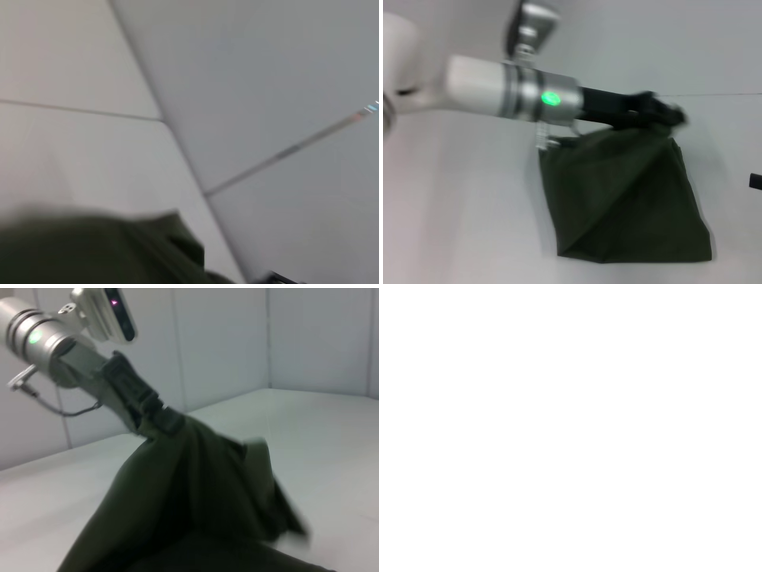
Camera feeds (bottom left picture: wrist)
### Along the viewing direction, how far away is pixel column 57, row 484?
73.7 centimeters.

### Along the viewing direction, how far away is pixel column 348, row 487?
56.8 centimeters.

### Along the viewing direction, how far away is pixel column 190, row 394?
117.1 centimeters.

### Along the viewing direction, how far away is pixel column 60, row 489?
71.6 centimeters.

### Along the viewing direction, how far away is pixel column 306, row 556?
42.6 centimeters.

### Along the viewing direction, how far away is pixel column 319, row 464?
66.3 centimeters.

